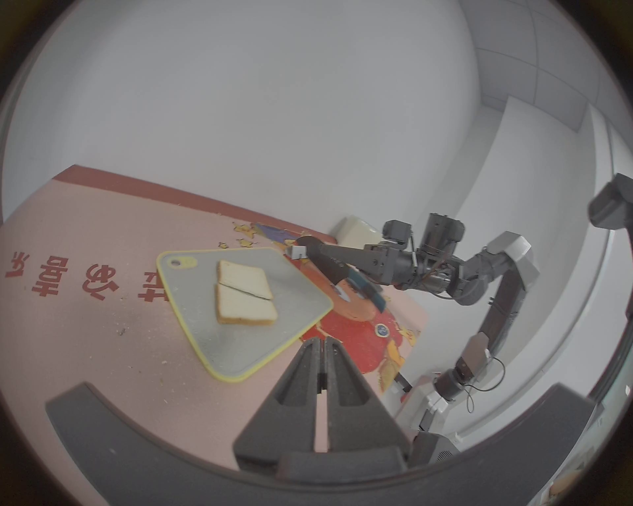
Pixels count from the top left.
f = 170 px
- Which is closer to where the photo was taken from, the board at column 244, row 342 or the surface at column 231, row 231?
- the board at column 244, row 342
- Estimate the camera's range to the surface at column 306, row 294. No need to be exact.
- 0.31 meters
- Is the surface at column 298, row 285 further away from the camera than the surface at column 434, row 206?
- no
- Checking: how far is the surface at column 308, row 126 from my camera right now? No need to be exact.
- 0.48 meters
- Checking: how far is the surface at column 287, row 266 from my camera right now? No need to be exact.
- 0.36 meters
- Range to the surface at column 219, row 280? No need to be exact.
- 0.22 meters
